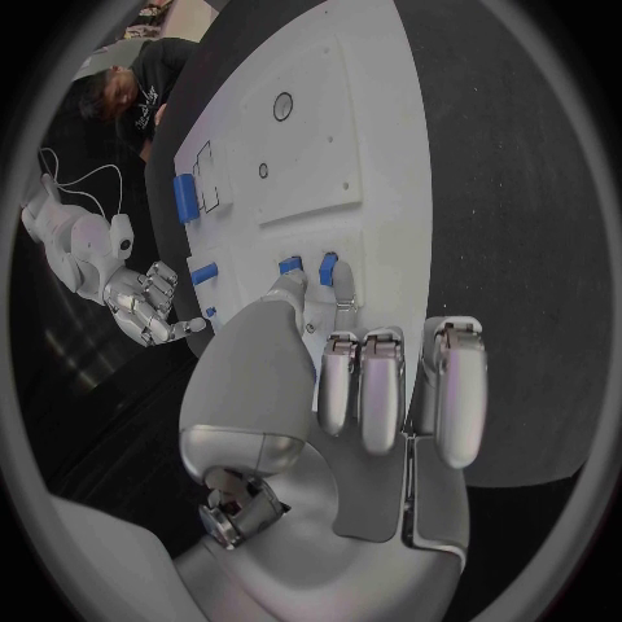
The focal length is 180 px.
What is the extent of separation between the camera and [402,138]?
3.40 inches

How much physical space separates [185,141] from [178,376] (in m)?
1.298

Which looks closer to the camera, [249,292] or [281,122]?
[281,122]

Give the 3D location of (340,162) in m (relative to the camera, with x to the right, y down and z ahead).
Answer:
(0.019, -0.085, 0.108)

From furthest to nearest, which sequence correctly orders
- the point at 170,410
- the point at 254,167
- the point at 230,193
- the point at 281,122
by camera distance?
the point at 170,410
the point at 230,193
the point at 254,167
the point at 281,122

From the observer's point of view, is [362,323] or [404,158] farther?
[362,323]

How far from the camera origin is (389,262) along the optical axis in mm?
124

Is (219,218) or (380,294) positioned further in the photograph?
(219,218)

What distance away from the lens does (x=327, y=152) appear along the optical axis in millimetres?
108

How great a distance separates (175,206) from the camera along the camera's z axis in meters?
0.289

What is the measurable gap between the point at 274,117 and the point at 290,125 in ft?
0.071

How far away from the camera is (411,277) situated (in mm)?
119

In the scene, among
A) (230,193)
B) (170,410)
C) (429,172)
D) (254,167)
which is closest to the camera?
(429,172)

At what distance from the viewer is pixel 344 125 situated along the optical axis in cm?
9.6

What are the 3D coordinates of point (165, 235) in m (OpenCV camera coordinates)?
(-0.425, -0.173, 0.379)

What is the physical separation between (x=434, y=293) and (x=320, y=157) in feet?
0.394

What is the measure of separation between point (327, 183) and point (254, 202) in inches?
3.19

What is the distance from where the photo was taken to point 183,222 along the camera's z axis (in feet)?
0.711

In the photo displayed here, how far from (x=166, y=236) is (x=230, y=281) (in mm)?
364

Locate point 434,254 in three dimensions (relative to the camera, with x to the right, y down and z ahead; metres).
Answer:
(0.089, -0.033, 0.107)

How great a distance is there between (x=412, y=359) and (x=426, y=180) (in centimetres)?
11.7

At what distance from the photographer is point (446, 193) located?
0.290ft

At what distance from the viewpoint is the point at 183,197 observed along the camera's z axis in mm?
199
